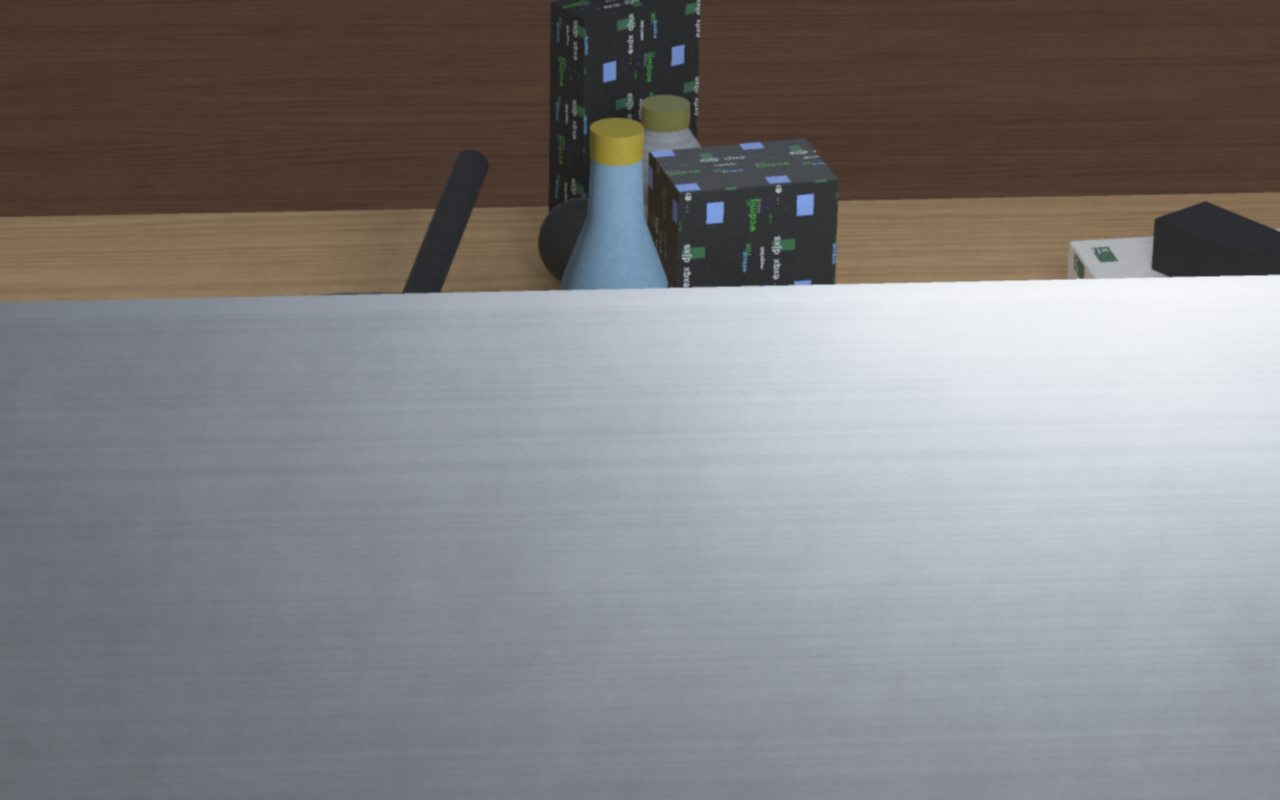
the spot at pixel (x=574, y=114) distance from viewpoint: 324 cm
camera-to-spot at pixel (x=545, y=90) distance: 546 cm
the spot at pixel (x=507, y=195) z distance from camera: 519 cm
